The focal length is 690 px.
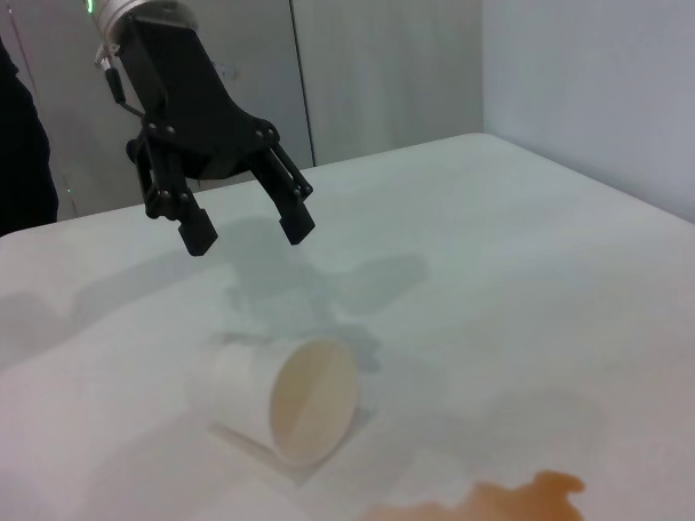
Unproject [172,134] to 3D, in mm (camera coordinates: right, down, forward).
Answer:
(-98, -71, 390)

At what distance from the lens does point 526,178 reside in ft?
2.495

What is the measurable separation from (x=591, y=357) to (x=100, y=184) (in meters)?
1.808

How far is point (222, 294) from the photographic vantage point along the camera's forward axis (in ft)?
1.905

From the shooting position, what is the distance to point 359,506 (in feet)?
1.194

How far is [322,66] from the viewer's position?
1.798 metres

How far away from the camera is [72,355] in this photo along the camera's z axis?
516 mm

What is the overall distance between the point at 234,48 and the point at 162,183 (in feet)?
5.458

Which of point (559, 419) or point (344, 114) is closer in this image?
point (559, 419)

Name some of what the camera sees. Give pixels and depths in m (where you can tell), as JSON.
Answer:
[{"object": "stains", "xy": [490, 509], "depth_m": 0.355}, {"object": "cup", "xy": [282, 400]}]

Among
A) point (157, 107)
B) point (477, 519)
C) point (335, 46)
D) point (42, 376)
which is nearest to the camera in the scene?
point (477, 519)

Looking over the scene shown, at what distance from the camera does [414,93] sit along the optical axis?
4.500ft

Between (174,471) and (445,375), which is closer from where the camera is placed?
(174,471)

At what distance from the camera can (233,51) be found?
1944mm

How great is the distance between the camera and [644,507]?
34.9 centimetres

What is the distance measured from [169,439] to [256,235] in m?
0.288

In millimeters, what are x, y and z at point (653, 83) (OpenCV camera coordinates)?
(279, -161, 632)

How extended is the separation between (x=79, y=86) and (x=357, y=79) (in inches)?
31.23
